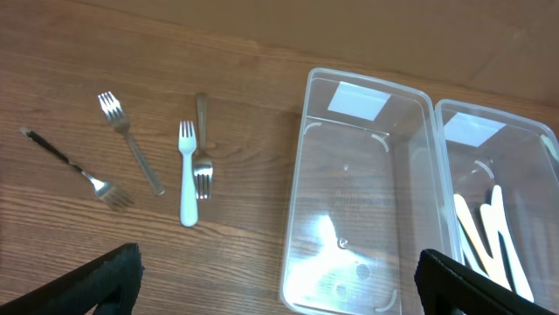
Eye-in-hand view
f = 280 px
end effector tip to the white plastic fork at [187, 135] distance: 36.5 cm
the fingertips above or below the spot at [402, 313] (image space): above
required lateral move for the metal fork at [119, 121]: left
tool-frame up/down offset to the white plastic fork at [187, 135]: down: 8.4 cm
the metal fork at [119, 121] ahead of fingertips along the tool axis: 33.2 cm
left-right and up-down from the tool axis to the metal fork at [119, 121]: left: 24.2 cm, down: 6.4 cm
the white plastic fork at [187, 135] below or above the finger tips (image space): above
